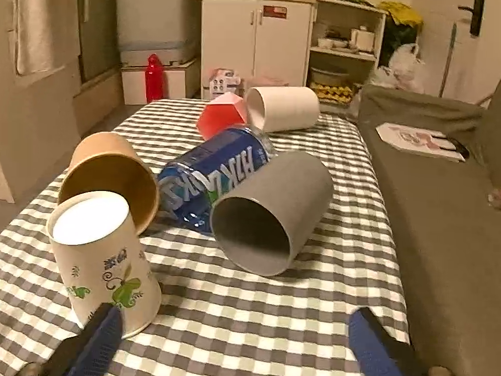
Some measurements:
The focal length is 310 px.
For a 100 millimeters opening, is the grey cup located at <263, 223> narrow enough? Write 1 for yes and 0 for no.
1
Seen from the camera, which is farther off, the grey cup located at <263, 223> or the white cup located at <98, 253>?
the grey cup
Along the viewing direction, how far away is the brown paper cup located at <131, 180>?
309 millimeters
